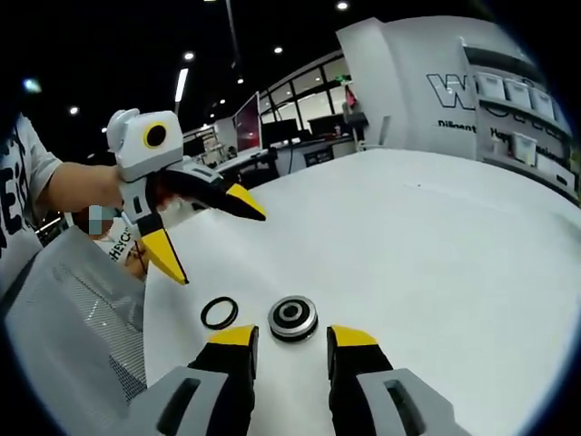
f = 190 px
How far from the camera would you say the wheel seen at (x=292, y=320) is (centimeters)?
14.4 centimeters
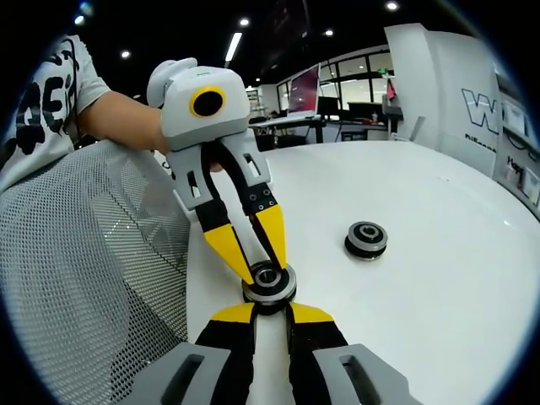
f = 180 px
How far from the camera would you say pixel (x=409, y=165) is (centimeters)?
39.0 centimeters
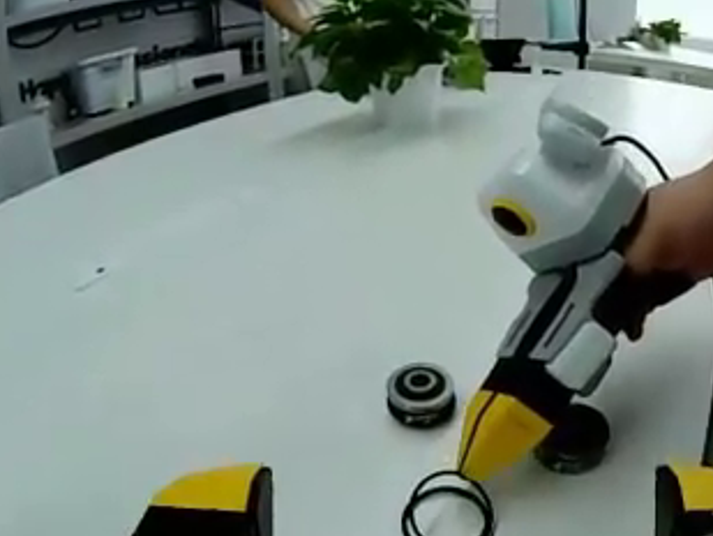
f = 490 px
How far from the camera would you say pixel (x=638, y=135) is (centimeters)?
79.9 centimeters
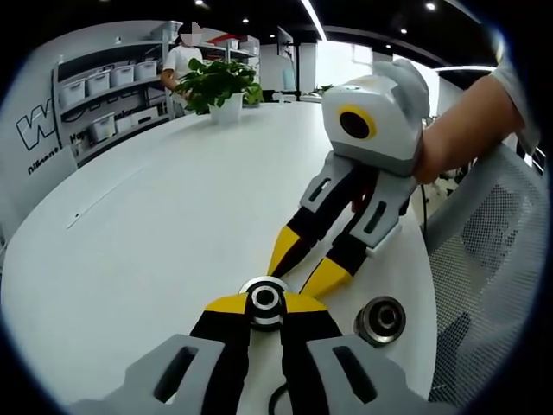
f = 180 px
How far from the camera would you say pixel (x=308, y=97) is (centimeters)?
286.0 centimeters
